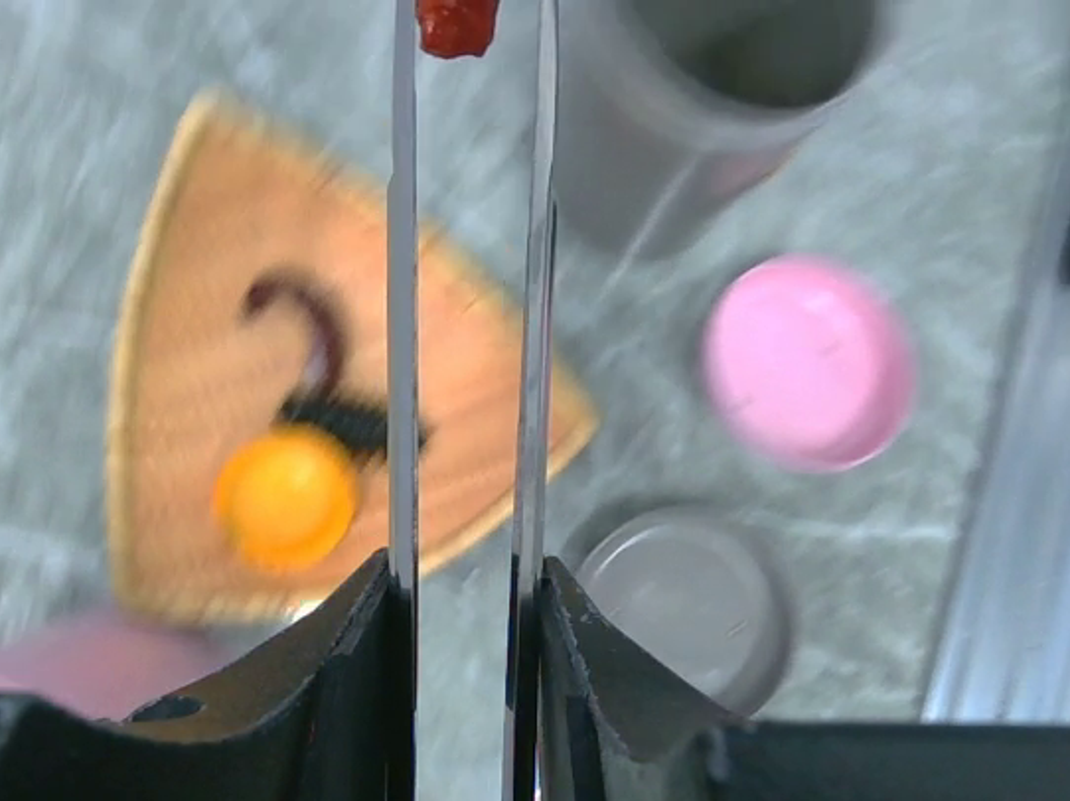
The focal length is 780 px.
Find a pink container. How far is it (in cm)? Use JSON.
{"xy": [810, 375], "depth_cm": 41.2}
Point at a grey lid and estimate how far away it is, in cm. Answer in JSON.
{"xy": [684, 582], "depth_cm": 40.0}
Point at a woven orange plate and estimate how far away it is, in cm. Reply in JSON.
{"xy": [249, 198], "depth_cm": 35.2}
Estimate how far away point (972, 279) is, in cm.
42.9
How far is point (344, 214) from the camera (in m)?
0.360
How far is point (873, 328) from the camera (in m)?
0.407
